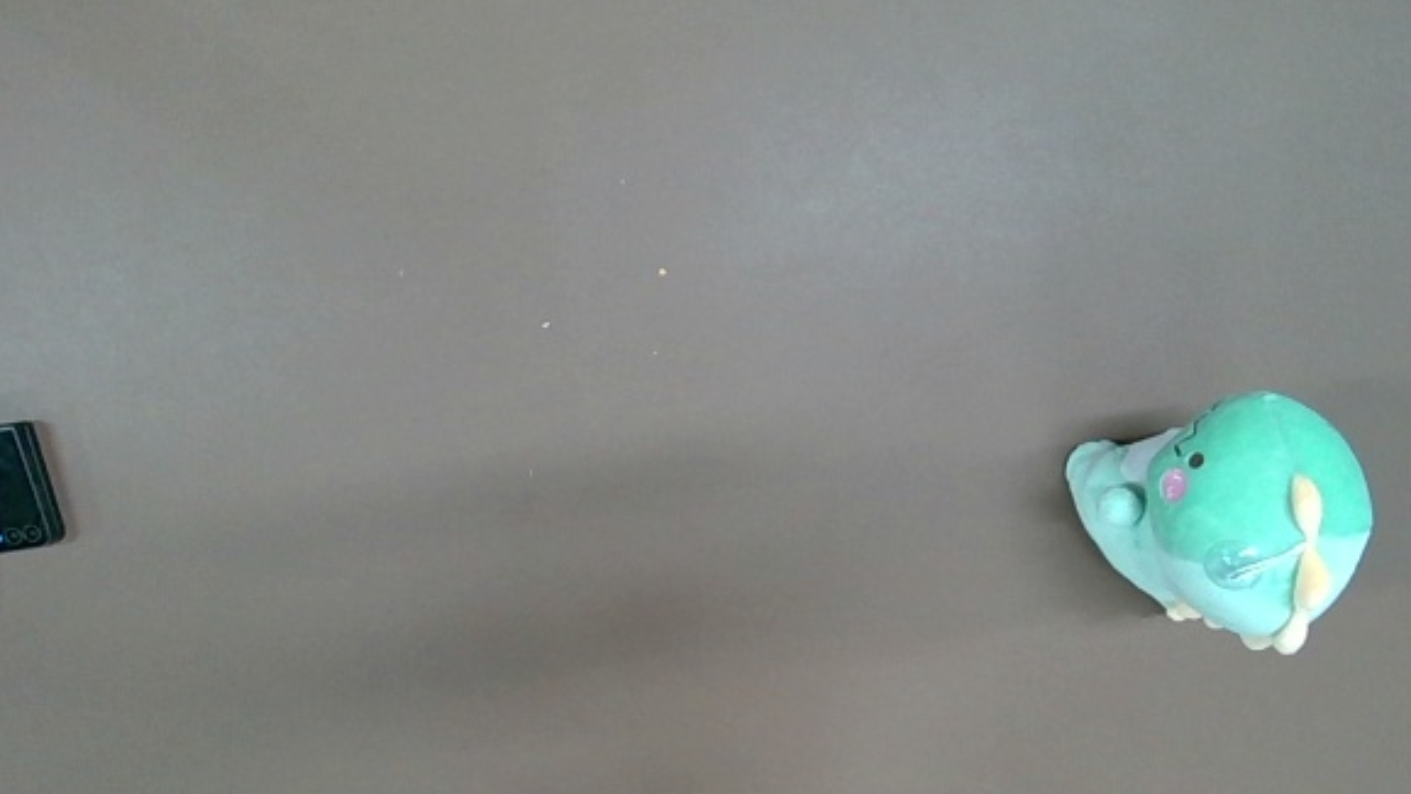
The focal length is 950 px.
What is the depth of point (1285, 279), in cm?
59.4
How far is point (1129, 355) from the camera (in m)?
0.606
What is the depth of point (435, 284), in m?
0.604
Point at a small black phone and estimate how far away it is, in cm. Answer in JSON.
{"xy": [15, 489], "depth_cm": 62.5}
